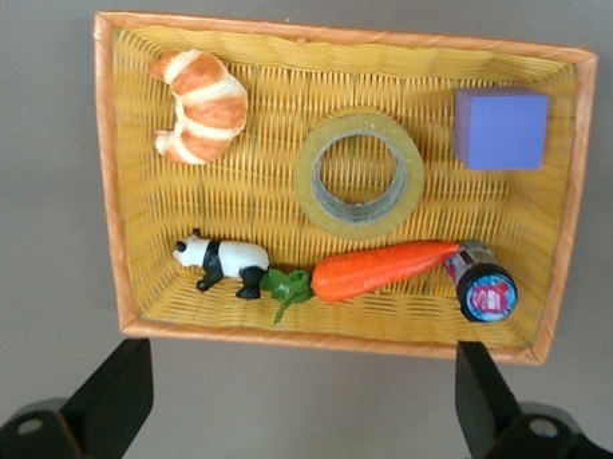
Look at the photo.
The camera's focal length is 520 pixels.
<question>After the wrist spins the camera 180 degrees about its viewing axis, where does the croissant appear, right or left?</question>
<answer>right</answer>
<question>Counting pixel columns from the left edge, does the croissant come after the middle column?</question>
<answer>no</answer>
